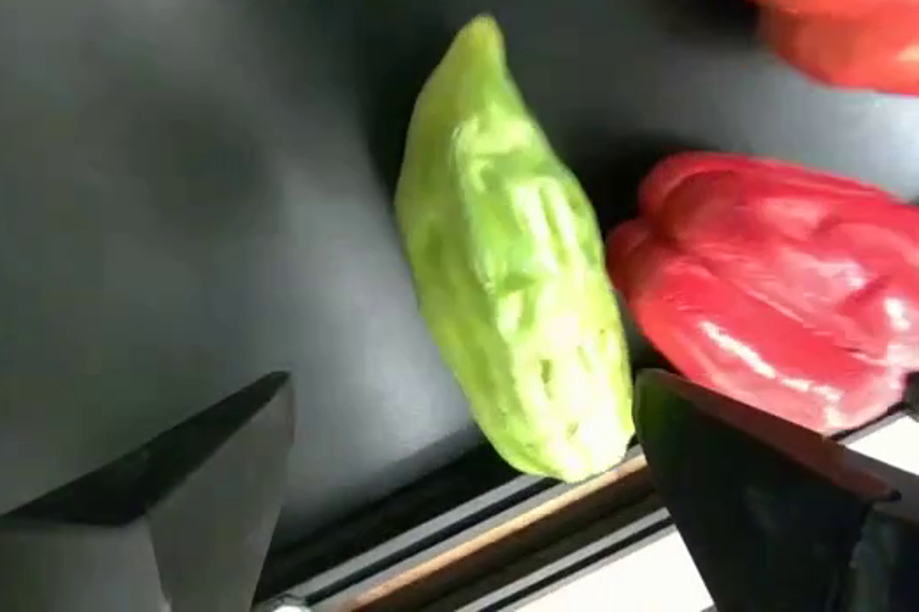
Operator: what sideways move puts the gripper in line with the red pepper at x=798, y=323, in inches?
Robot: Just about 3.3 inches right.
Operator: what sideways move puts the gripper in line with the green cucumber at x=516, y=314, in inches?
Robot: Just about 0.4 inches right.
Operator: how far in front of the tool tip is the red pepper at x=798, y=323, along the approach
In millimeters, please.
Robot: I'd say 35 millimeters.
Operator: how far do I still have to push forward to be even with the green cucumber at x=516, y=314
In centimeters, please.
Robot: Around 2.3 centimeters to go.
